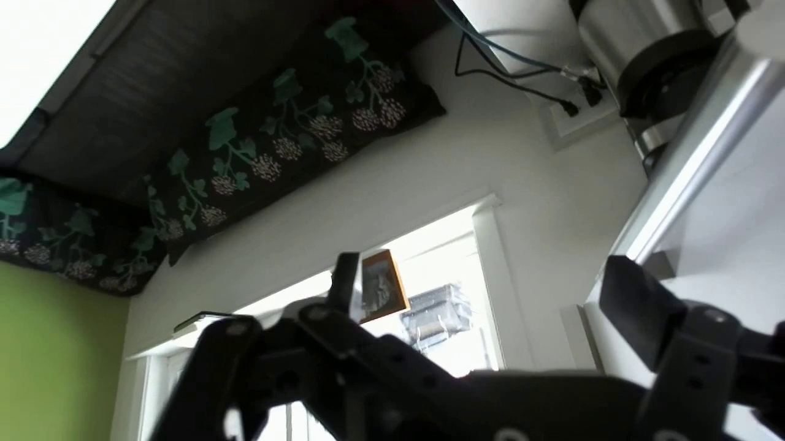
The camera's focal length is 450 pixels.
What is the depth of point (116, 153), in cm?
142.8
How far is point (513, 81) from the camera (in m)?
0.869
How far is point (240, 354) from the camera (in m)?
0.097
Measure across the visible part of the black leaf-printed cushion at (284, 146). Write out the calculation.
True size ≈ 31.0 cm
Opposite edges: (250, 85), (305, 183)
Size in pixels = √((305 − 250)² + (183 − 85)²) = 112 px
